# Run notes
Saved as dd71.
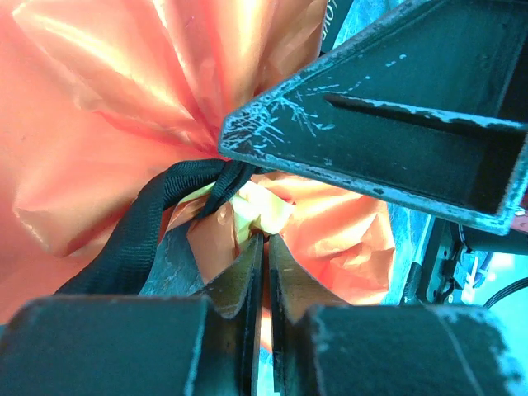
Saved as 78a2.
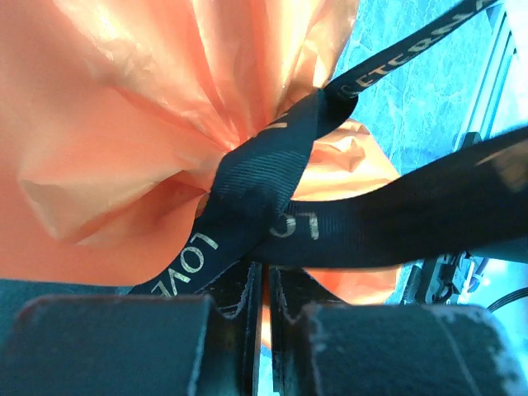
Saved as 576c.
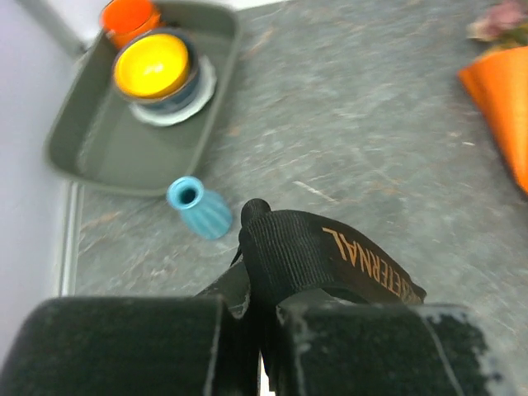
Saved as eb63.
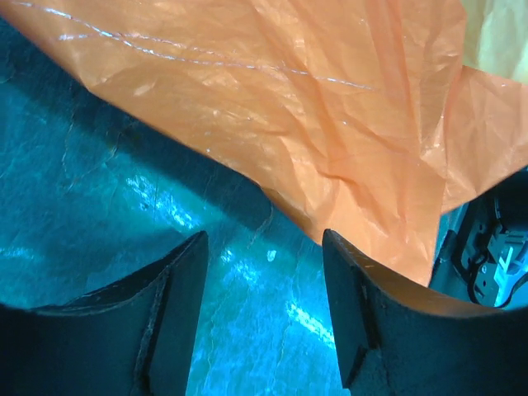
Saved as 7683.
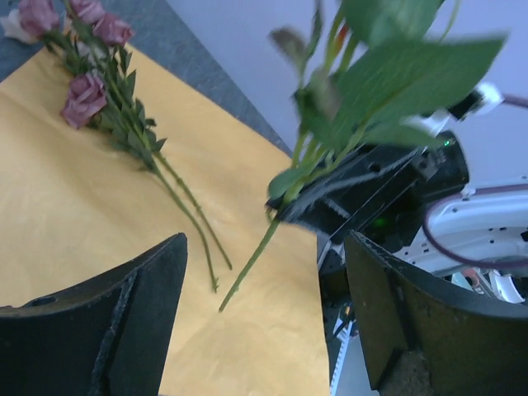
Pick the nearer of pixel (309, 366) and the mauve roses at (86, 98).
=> That would be the mauve roses at (86, 98).
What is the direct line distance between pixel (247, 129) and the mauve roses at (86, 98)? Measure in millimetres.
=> ~362 mm
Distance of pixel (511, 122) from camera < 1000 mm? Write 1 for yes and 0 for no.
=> 1
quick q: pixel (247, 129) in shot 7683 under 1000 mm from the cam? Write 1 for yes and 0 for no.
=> 1
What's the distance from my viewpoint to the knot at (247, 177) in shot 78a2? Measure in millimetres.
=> 91 mm, roughly.
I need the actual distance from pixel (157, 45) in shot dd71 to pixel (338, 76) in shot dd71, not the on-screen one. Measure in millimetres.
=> About 69 mm apart.
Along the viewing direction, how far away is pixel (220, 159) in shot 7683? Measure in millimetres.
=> Roughly 608 mm from the viewpoint.
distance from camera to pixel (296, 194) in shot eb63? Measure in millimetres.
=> That's 142 mm.
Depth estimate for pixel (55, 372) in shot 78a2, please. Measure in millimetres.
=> Roughly 29 mm.
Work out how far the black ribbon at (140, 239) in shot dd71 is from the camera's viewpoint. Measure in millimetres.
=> It's about 89 mm away.
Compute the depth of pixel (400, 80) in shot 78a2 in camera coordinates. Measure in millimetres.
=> Pixel (400, 80) in shot 78a2 sits about 258 mm away.
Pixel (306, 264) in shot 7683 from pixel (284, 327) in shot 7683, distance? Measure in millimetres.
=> The distance is about 144 mm.
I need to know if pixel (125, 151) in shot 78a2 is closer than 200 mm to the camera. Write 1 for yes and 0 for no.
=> 1
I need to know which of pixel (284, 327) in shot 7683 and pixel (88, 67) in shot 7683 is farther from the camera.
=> Pixel (284, 327) in shot 7683 is deeper.
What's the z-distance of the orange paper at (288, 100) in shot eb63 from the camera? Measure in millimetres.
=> Looks like 141 mm.
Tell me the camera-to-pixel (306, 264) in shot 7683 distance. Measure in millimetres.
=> The camera is 619 mm from pixel (306, 264) in shot 7683.
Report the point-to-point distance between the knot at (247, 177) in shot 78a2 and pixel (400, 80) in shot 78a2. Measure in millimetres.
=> It comes to 220 mm.
